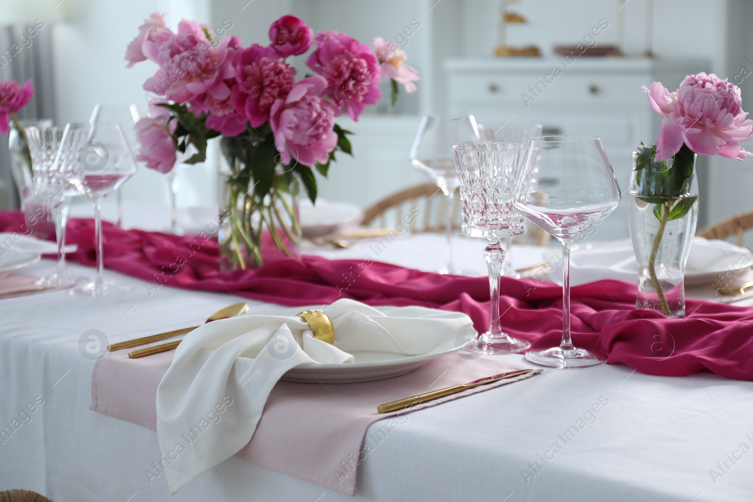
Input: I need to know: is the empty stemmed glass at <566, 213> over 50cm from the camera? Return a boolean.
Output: True
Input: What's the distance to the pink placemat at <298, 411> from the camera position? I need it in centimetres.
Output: 107.8cm.
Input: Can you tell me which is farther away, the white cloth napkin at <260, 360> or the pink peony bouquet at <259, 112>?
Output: The pink peony bouquet.
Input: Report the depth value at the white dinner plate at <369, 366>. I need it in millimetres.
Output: 1110mm.
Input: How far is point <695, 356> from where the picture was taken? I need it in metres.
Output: 1.166m.
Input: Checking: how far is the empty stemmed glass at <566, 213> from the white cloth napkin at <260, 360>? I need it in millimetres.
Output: 330mm.
